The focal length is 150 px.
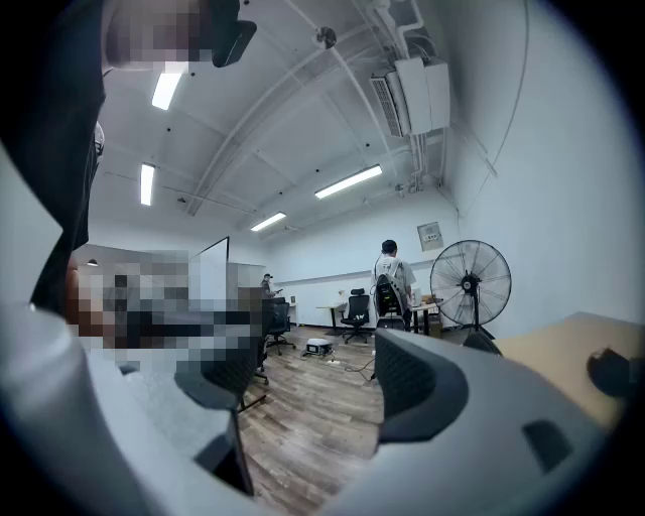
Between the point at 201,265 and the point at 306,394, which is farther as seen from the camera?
the point at 201,265

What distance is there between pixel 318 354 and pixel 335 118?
12.750 feet

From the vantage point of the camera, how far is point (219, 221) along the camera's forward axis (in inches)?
167.91

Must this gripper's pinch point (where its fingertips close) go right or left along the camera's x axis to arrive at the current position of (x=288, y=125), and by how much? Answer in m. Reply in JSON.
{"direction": "left", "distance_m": 0.358}

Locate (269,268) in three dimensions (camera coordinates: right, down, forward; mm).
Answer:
(-1571, 393, 5450)

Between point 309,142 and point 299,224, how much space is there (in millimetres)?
2571

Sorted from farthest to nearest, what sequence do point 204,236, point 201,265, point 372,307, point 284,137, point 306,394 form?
point 204,236 → point 372,307 → point 284,137 → point 201,265 → point 306,394

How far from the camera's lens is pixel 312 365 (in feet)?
6.772

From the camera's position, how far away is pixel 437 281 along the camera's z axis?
1.286 m

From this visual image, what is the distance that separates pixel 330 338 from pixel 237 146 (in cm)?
433.5

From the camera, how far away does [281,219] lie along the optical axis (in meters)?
4.519

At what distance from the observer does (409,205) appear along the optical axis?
3105 millimetres

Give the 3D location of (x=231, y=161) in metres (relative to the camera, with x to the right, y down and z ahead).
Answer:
(-1.429, -1.698, 2.233)

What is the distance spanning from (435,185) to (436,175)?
312 mm

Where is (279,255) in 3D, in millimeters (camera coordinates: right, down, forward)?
(-1176, -86, 5370)

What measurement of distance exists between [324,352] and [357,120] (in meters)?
3.906

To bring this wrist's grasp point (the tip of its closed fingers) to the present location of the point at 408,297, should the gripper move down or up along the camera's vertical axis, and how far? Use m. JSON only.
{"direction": "down", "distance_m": 0.377}

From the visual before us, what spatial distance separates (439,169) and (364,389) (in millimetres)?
4092

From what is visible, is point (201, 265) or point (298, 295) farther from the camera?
point (298, 295)

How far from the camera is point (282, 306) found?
3.300m

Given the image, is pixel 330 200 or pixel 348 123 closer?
pixel 348 123

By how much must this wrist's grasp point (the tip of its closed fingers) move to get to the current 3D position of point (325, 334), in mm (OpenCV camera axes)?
(325, 1877, 3492)

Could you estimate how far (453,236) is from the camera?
2.482 metres

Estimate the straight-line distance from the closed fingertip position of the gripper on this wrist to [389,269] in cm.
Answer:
170.1

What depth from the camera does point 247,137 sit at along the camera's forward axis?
1.896 meters

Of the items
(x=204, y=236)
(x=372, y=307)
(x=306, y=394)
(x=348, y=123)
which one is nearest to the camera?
(x=306, y=394)

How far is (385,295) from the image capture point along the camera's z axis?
1.500 m
